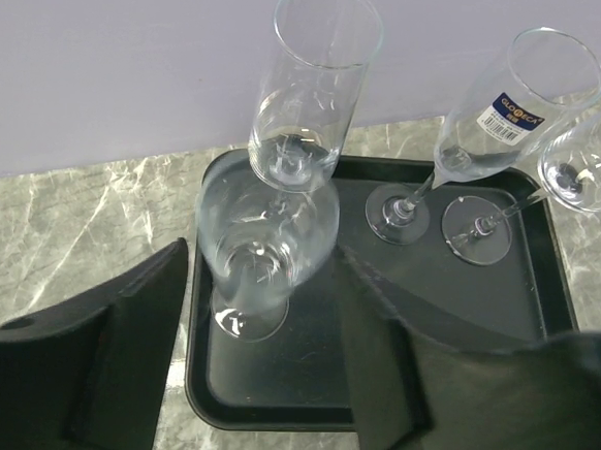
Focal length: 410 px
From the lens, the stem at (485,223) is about 15.8 inches away.
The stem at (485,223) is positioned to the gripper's right.
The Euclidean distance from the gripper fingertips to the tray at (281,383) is 9.1 inches.
